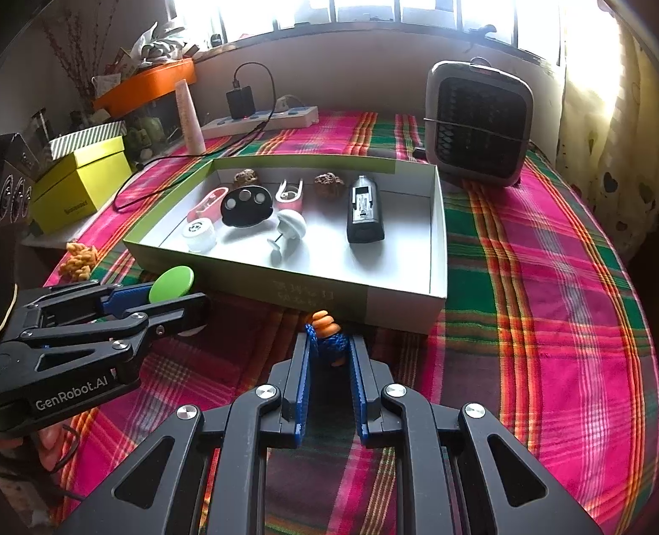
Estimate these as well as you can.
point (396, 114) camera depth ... 45.5 cm
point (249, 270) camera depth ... 13.7 cm
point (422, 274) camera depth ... 16.5 cm
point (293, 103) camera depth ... 45.3 cm
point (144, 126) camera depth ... 42.5 cm
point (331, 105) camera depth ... 51.4 cm
